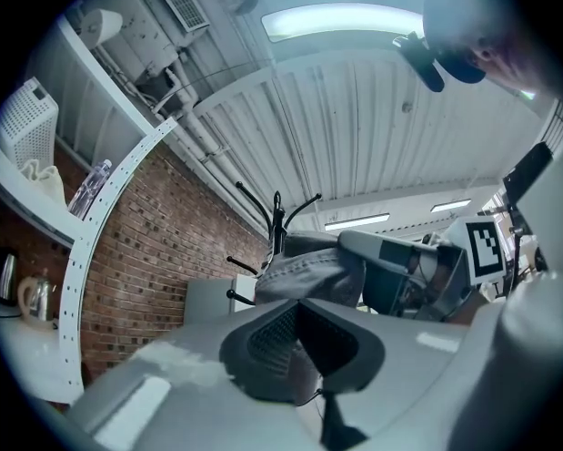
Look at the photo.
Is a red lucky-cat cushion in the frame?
No
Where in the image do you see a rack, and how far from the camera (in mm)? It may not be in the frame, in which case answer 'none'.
(277, 220), 257 millimetres
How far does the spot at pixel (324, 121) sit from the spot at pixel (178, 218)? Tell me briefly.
I get 1670 millimetres.
